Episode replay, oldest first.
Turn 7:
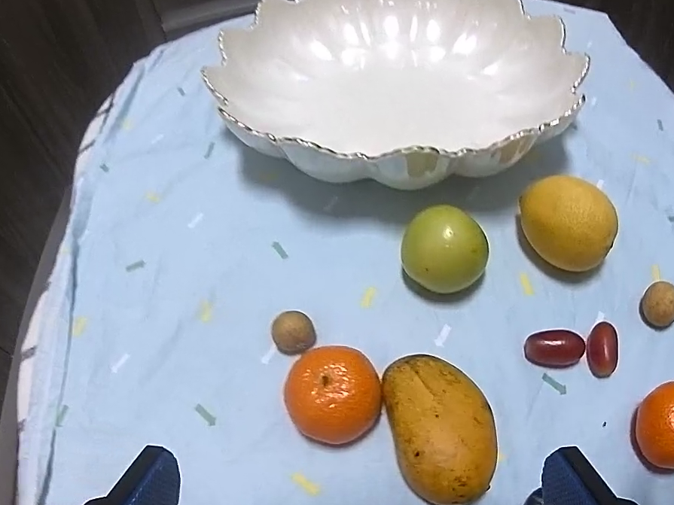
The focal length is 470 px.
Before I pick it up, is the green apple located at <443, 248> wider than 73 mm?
Nope.

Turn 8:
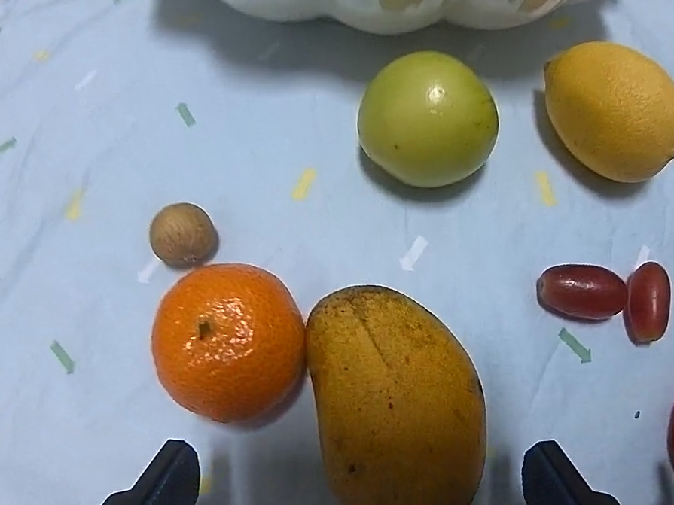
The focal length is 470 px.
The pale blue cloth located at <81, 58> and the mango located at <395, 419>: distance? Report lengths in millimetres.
Roughly 236 mm.

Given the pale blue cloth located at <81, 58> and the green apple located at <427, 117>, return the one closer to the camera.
The green apple.

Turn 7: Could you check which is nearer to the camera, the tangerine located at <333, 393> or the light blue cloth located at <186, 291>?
The tangerine.

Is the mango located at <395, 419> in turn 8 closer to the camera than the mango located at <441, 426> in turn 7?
Yep.

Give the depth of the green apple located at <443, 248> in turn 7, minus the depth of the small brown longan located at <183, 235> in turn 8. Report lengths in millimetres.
91 mm.

